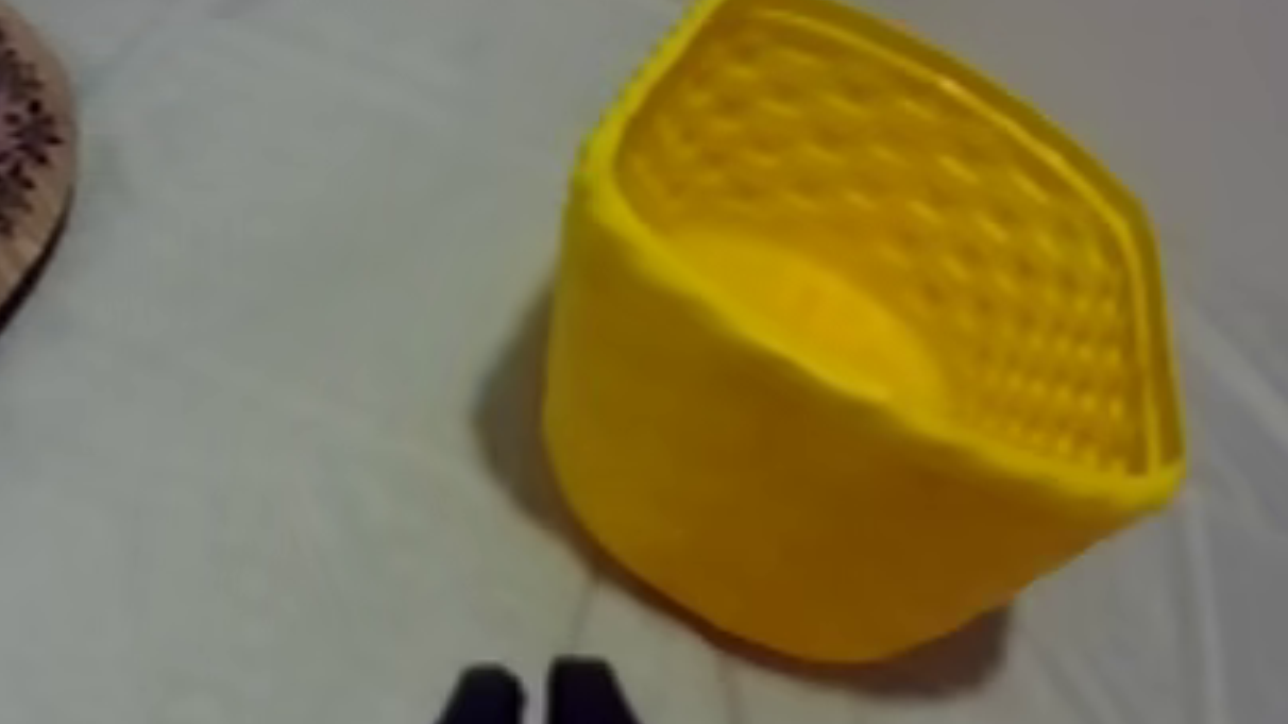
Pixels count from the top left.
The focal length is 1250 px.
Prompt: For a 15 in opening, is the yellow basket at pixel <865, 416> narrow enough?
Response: Yes.

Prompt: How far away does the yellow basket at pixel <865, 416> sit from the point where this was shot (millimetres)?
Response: Approximately 266 mm.

